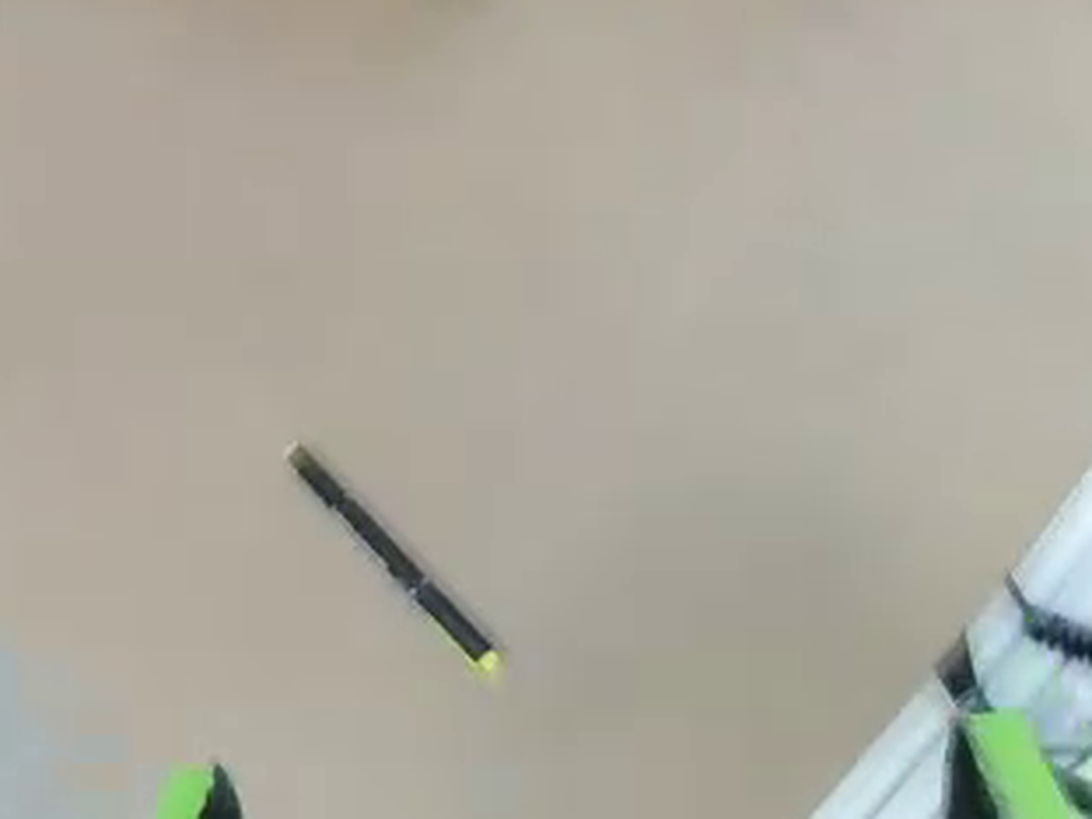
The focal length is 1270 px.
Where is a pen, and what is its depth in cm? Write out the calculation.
Location: (400, 558)
Endpoints: (291, 452), (499, 669)
Span in the image = √((499 − 291)² + (669 − 452)²) = 301 px
Actual span ≈ 13.5 cm
Distance from the camera = focal length × actual span ÷ span in the image = 1270 × 13.5 ÷ 301 = 57.0 cm
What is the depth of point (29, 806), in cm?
162.0
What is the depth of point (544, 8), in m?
0.543
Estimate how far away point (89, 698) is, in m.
0.599
